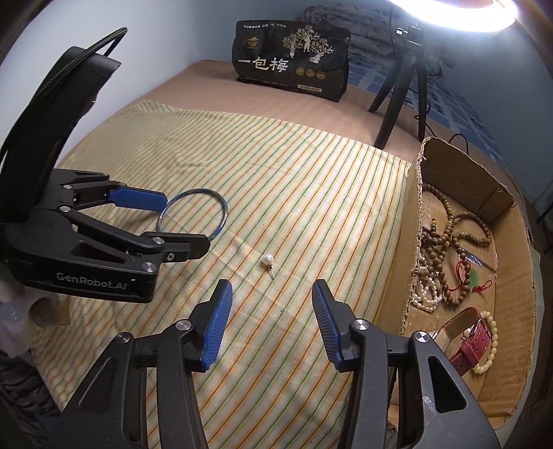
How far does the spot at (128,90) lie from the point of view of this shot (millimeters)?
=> approximately 346mm
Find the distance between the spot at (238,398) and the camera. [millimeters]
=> approximately 108mm
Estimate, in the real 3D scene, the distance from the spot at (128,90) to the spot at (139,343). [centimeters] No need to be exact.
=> approximately 56cm
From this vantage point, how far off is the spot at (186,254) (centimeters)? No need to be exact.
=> approximately 13cm
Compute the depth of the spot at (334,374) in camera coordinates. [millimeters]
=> approximately 116mm
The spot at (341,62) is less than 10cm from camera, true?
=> no
